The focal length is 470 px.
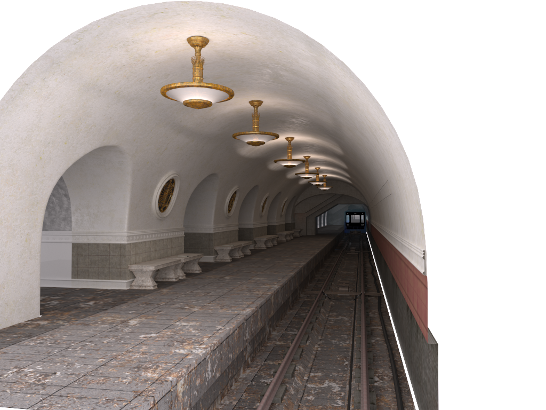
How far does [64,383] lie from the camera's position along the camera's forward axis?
447 centimetres

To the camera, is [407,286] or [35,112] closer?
[35,112]

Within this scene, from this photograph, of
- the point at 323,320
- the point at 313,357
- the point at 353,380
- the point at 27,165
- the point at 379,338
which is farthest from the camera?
the point at 323,320

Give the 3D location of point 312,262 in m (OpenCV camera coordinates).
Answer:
(1.49, 2.15, 17.70)

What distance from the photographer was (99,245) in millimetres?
10206

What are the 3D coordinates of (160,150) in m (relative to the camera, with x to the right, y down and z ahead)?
(-2.45, -1.19, 10.29)

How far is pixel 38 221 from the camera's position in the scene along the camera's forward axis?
7308 mm

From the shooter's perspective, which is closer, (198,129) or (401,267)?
(401,267)

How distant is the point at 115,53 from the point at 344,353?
266 inches

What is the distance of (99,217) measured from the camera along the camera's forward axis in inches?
402

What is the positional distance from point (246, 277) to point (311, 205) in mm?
23228

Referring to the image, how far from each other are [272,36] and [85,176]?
587 centimetres

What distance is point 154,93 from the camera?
812 cm

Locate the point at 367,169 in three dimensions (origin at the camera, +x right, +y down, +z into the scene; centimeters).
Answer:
(251, -95, 1263)

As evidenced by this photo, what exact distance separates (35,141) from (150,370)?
3833mm

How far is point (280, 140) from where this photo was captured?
1529cm

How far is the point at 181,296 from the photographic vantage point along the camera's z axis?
30.4 feet

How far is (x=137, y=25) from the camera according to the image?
5.90 m

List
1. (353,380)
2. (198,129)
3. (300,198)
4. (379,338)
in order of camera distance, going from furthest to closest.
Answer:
(300,198) → (198,129) → (379,338) → (353,380)

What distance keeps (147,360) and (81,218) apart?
236 inches

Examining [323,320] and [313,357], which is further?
[323,320]

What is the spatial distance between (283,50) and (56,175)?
4.09 m

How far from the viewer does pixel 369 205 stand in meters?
28.2
